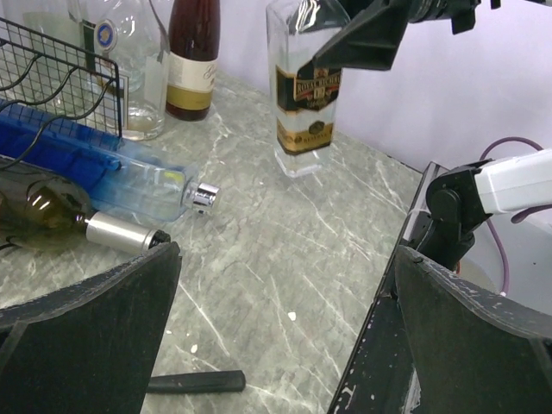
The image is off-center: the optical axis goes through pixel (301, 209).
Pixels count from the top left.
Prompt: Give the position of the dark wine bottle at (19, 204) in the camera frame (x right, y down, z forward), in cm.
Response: (-24.1, -0.4, 31.4)

